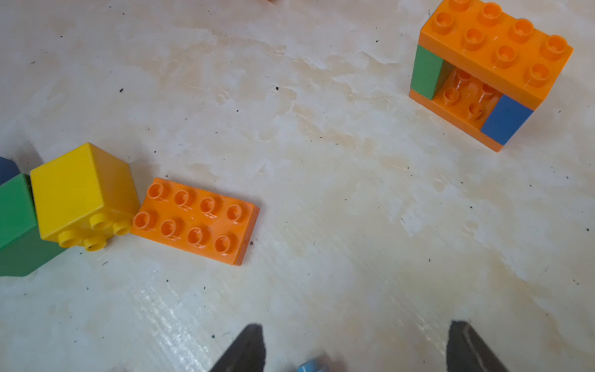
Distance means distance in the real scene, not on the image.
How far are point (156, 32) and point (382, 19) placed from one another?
0.167 meters

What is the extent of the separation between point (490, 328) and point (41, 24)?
0.364 metres

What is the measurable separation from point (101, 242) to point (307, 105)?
0.138 m

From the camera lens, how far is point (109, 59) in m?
0.255

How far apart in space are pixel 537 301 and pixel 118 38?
1.038 feet

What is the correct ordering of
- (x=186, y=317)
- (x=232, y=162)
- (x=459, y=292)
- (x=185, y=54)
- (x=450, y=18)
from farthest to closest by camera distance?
(x=185, y=54) > (x=232, y=162) > (x=186, y=317) > (x=459, y=292) > (x=450, y=18)

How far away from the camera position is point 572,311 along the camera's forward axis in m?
0.149

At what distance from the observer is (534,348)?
149mm

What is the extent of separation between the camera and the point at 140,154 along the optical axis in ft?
0.743

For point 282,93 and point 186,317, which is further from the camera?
point 282,93

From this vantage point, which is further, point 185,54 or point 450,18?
point 185,54

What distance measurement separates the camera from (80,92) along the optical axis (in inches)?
9.86

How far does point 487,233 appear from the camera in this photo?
168mm

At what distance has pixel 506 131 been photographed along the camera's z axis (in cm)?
15.8

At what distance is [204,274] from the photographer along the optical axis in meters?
0.195

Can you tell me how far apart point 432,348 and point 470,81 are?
139 millimetres

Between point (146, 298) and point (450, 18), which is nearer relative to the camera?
point (450, 18)

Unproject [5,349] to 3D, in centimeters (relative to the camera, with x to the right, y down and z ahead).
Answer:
(-14.9, 7.8, 20.8)

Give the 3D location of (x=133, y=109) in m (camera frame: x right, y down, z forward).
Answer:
(-0.107, -0.049, 0.238)

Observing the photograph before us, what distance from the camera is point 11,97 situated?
0.261m

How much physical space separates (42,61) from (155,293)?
187 millimetres

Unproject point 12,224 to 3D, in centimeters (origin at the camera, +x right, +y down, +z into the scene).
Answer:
(-13.8, 1.6, 19.1)

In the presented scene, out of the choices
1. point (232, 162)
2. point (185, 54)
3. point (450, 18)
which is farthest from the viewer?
point (185, 54)
